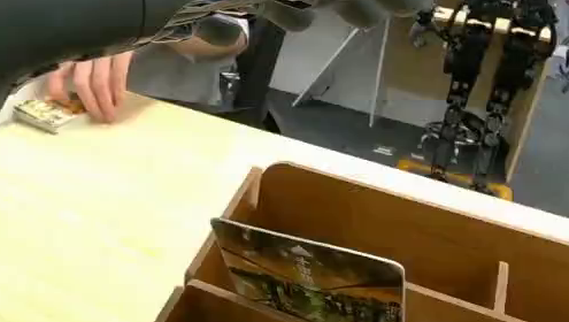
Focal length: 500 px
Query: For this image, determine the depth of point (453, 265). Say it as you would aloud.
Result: one hundred seventy millimetres
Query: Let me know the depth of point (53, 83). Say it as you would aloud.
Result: five hundred twenty-five millimetres
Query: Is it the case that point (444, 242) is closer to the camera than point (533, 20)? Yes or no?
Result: yes
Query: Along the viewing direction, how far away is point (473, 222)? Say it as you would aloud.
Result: one hundred sixty-three millimetres
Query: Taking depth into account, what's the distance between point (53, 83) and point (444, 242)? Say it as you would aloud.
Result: four hundred seventy-seven millimetres
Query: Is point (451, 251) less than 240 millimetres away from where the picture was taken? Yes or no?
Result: yes
